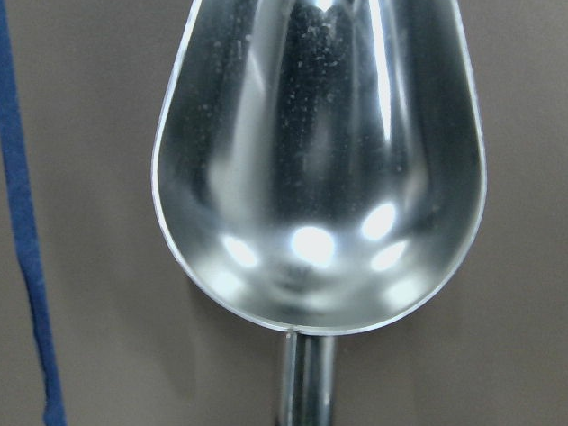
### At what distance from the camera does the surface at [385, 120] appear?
Roughly 15.8 cm.

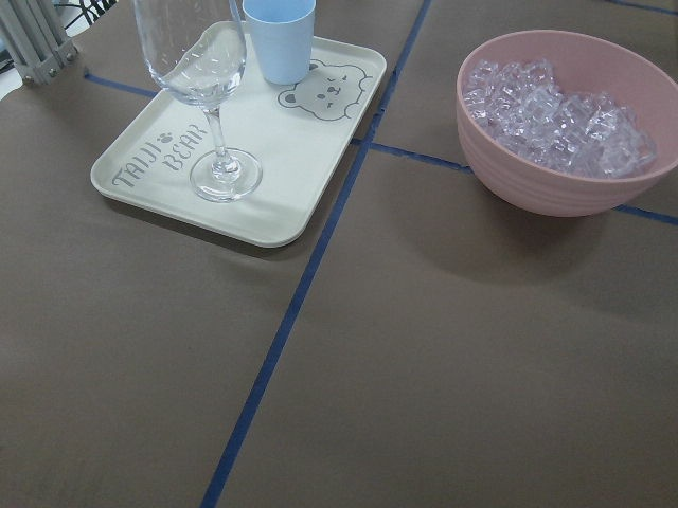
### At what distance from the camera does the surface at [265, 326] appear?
Roughly 40.2 cm.

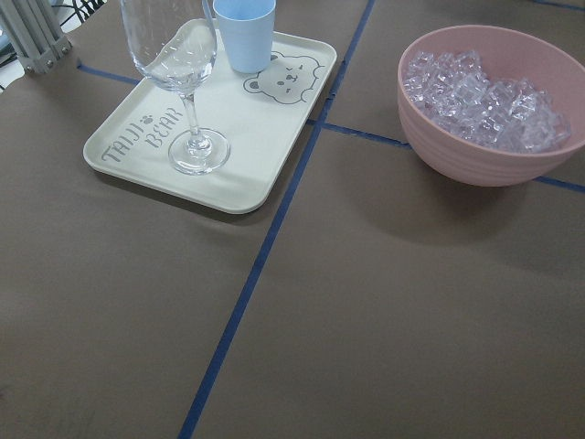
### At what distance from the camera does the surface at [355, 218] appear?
Roughly 44.5 cm.

